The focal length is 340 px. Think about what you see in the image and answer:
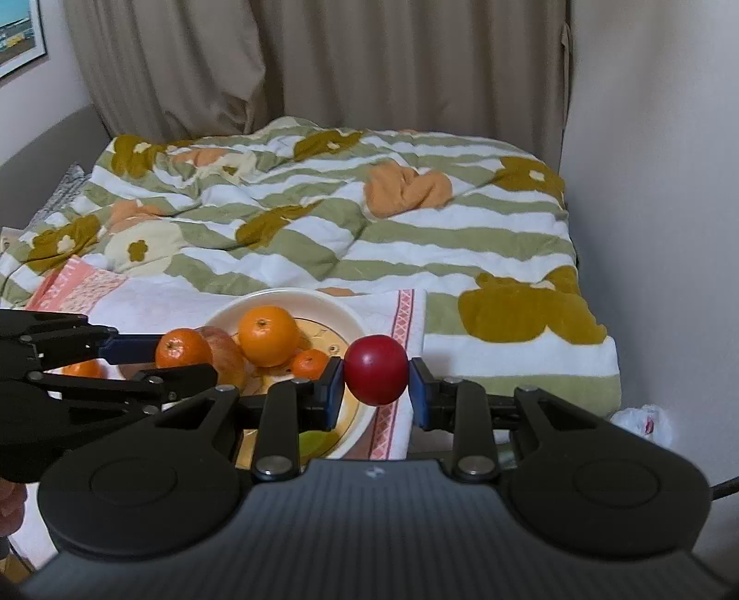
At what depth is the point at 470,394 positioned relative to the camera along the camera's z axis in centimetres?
9.2

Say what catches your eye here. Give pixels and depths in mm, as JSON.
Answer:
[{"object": "red tomato", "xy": [377, 369], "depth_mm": 134}, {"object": "bowl", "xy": [350, 323], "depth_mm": 322}, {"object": "mandarin", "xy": [183, 348], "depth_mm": 178}, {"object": "green-striped quilt", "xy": [369, 221], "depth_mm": 795}]

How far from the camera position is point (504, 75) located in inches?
41.29

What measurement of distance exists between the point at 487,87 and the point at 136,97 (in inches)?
62.14

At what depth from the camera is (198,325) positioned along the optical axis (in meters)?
0.37

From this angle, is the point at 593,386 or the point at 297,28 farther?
the point at 297,28

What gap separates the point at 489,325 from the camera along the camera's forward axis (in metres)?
0.47

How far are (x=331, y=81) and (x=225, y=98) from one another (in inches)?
17.73

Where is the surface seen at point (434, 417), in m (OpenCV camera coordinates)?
(0.019, 0.042, 0.101)

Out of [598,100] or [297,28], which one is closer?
[598,100]

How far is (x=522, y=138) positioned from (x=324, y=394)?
1.41 metres

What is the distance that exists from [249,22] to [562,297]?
1.29m

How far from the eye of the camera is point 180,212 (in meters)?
0.91

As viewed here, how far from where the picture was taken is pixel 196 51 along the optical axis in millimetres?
1024

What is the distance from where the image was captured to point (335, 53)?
1109 mm

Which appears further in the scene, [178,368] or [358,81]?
[358,81]

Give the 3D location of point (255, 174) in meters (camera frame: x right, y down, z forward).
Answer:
(-0.377, -0.349, 1.023)

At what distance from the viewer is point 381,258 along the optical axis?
719mm
